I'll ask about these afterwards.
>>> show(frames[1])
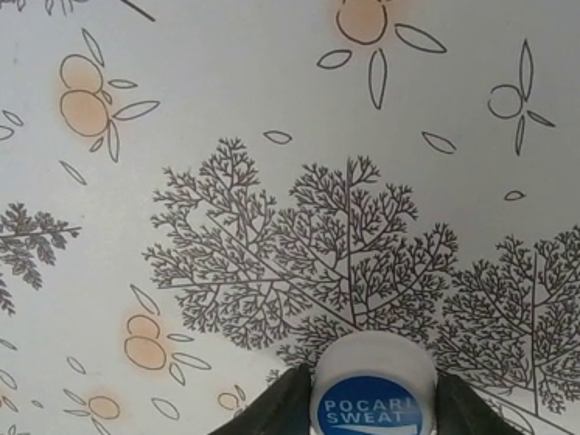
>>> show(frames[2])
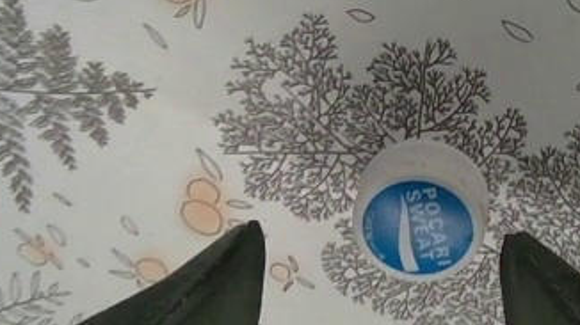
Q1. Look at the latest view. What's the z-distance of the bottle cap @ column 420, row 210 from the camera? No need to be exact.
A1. 15 centimetres

